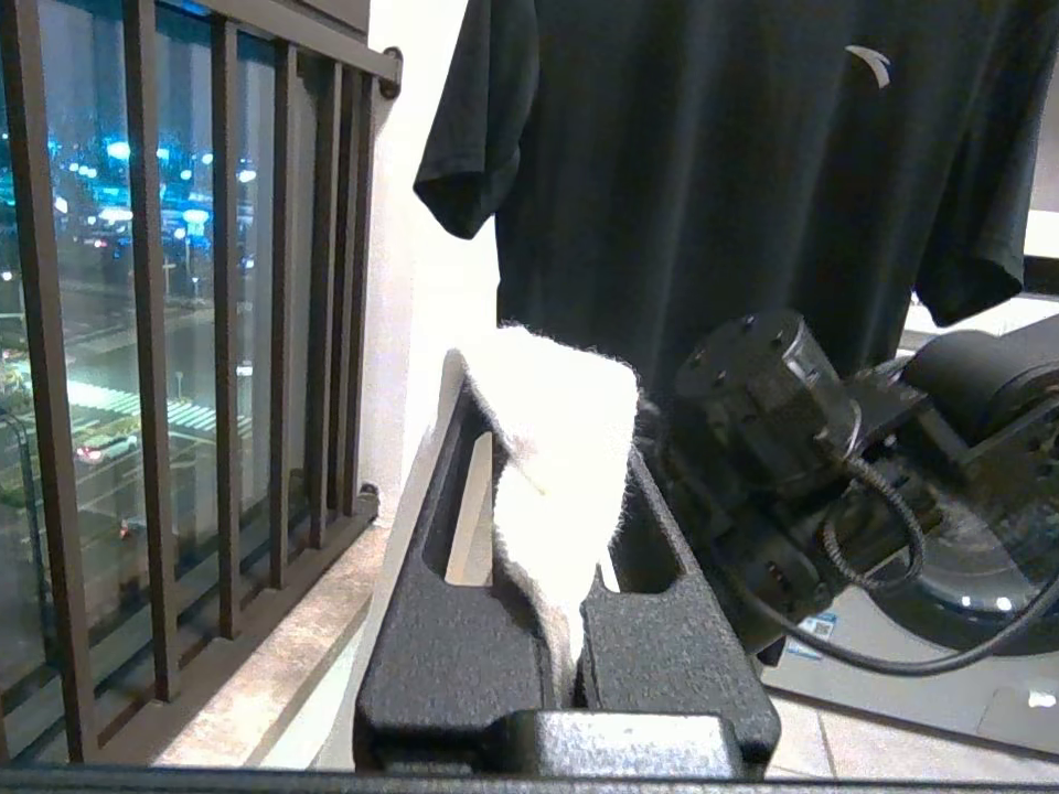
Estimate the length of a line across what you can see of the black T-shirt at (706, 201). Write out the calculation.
True size ≈ 49.2 cm
Endpoints: (424, 201), (1027, 201)
Size in the image = 1027 − 424 = 603 px
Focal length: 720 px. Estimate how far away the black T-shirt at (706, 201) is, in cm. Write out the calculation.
Distance = focal length × true size ÷ size in the image = 720 × 49.2 ÷ 603 = 58.7 cm
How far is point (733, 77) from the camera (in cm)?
54.7
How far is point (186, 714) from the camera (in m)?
0.820
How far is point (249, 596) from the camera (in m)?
1.021
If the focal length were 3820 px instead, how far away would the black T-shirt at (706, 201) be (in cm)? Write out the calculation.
Distance = focal length × true size ÷ size in the image = 3820 × 49.2 ÷ 603 = 311.7 cm
